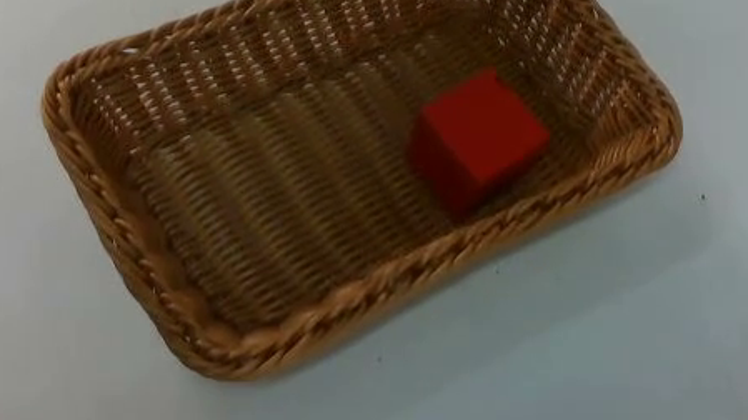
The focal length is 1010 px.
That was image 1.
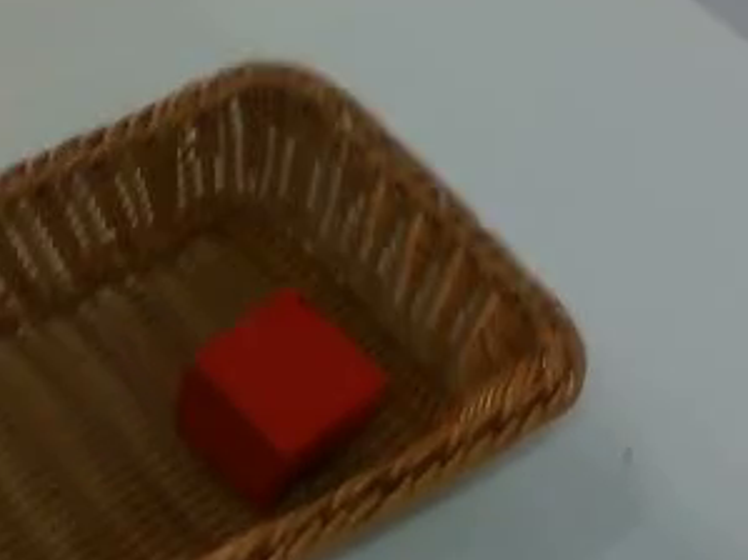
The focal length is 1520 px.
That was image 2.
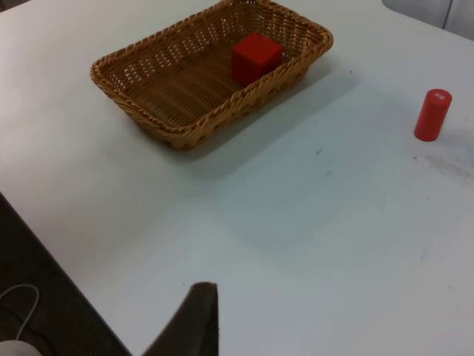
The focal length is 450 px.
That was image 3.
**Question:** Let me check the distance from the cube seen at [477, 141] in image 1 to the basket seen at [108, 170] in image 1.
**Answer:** 18.2 cm

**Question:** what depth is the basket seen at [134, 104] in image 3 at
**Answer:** 53.4 cm

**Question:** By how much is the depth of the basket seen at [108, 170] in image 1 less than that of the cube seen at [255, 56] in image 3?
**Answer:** 8.8 cm

